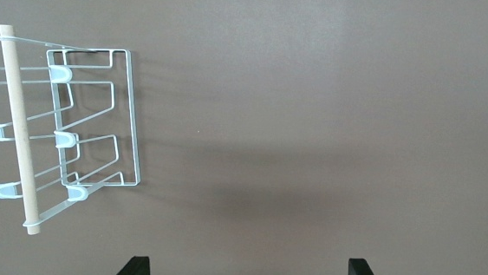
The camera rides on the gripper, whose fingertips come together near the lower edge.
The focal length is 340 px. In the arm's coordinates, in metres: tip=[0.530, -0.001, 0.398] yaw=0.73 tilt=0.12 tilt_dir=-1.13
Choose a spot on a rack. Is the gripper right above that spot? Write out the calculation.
Rack: at (66, 137)
Spot straight below the gripper: (274, 124)
Gap right in the picture ≈ -0.248 m
Gap up in the picture ≈ 0.015 m, after correcting for the viewing angle (in raw pixels, the point is below the landing spot)
Picture right, in the arm's axes = (cos(yaw), sin(yaw)) = (cos(0.73), sin(0.73)) = (0.745, 0.667)
Picture up, in the arm's axes = (-sin(yaw), cos(yaw)) = (-0.667, 0.745)
Move = gap right × picture right + gap up × picture up = -0.248 × (0.745, 0.667) + 0.015 × (-0.667, 0.745) = (-0.195, -0.154) m
Goal = tip + move = (0.530, -0.001) + (-0.195, -0.154) = (0.335, -0.155) m
Length of the move = √((-0.195)² + (-0.154)²) = 0.248 m
Lined up (within 0.02 m)? 0.248 ≥ 0.02, so no
